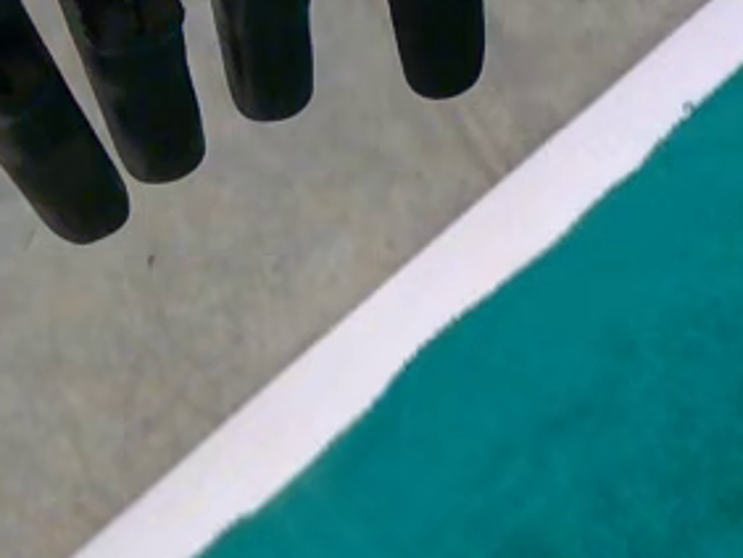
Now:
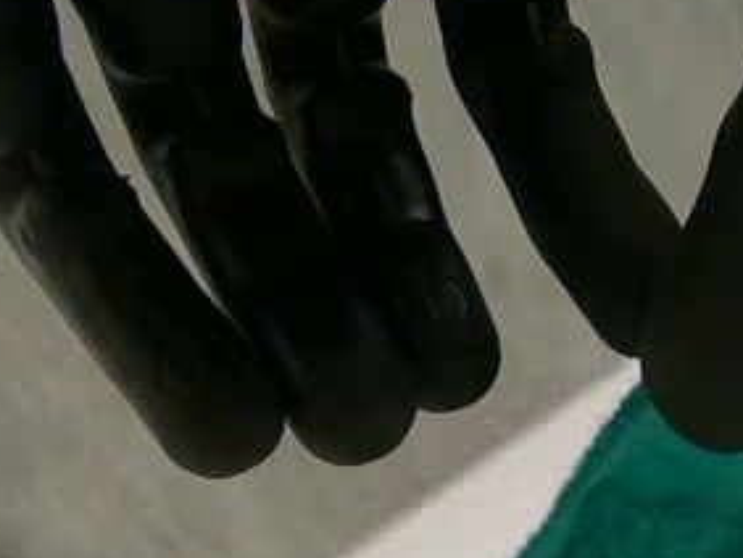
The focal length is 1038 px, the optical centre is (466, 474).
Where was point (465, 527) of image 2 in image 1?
[154, 540]
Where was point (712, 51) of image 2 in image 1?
out of view
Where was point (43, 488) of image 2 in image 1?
out of view
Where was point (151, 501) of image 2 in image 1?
out of view
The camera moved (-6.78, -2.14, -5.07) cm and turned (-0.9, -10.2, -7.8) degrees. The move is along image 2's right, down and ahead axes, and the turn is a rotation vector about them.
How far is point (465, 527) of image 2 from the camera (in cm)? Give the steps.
Match in image 1: (154, 540)
Lens distortion: small
Corrected for the turn = (154, 540) rotated by (0.9, 10.2, 7.8) degrees = (342, 492)
Disparity in x = 342 - 465 = -123 px
Pixels from centre = 342 - 466 = -124 px
Depth = (focal length * move right - pixels from centre * move ahead) / disparity = (1038 * (-6.78) - (-124) * (-5.07)) / (-123) = (-7037.64 - 628.68) / (-123) = -7666.32 / (-123) = 62.3 cm
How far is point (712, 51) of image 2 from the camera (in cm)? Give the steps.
Match in image 1: out of view, so can't triangulate
Depth: about 64.8 cm
